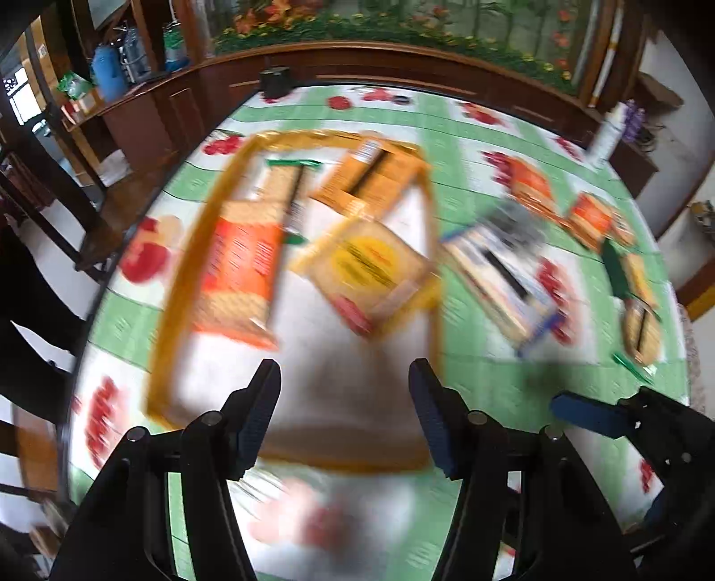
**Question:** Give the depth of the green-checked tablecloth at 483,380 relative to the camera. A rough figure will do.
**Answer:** 175 millimeters

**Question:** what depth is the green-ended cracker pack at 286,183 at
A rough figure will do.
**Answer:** 238 millimeters

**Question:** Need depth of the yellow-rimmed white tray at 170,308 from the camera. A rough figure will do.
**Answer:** 162 millimeters

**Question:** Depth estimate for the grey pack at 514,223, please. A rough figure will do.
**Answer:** 197 millimeters

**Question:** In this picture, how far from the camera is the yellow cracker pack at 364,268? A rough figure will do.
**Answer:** 179 millimeters

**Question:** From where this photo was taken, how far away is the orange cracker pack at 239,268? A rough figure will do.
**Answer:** 187 millimeters

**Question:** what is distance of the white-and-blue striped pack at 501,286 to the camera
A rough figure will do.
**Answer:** 188 millimeters

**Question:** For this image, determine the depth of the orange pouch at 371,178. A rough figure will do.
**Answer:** 227 millimeters

